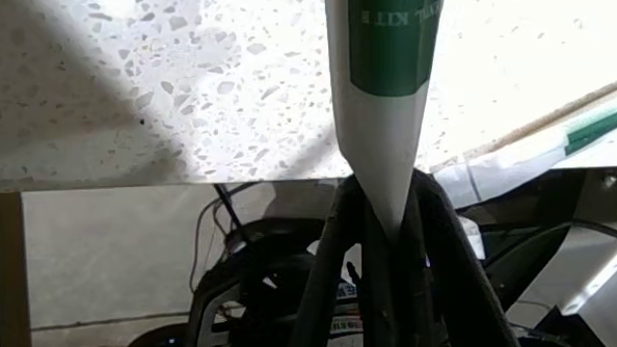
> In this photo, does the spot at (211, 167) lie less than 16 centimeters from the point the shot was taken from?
no
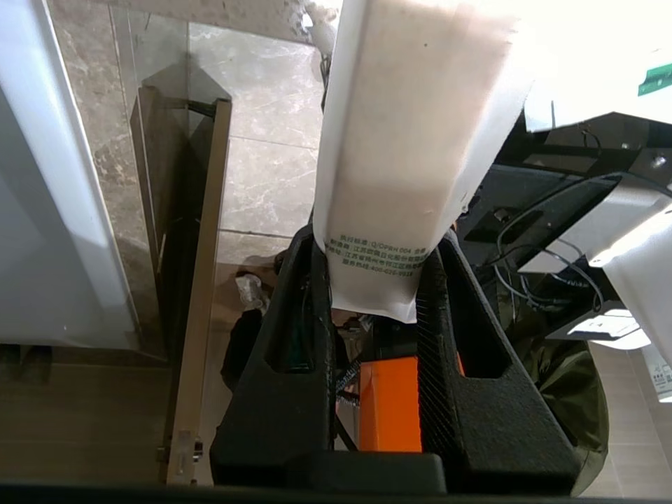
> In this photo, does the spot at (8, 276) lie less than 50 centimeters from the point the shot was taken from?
no
